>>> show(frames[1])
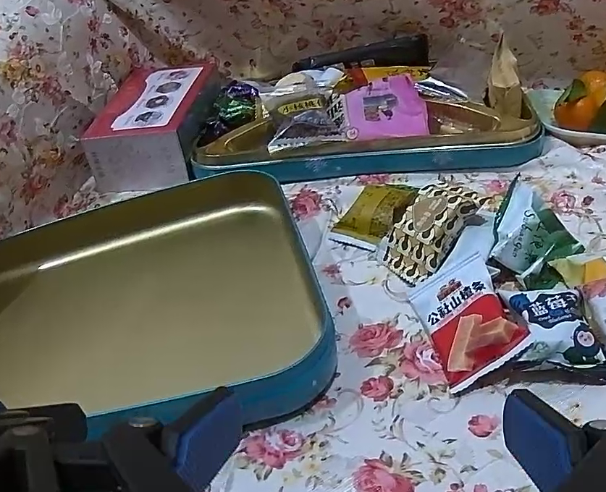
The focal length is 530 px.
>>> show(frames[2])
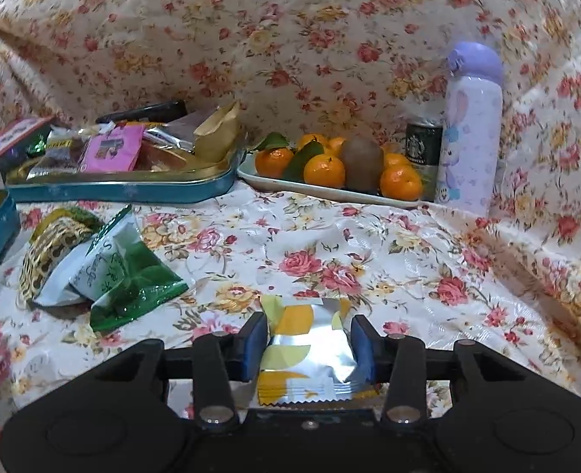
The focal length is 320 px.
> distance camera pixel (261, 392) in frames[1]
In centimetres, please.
I'd say 24.1 cm.
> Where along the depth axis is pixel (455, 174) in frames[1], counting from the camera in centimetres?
41.7 cm.
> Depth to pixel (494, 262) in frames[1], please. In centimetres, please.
I'd estimate 30.7 cm.
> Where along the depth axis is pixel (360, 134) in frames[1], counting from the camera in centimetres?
It's about 43.3 cm away.
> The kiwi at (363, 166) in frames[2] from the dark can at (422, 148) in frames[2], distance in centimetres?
roughly 8.5 cm
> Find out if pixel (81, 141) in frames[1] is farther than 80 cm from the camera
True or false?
False.
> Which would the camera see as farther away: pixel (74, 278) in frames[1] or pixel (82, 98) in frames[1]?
I'd go with pixel (82, 98) in frames[1].
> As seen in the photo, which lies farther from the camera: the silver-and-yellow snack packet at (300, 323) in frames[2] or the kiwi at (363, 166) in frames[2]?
That's the kiwi.
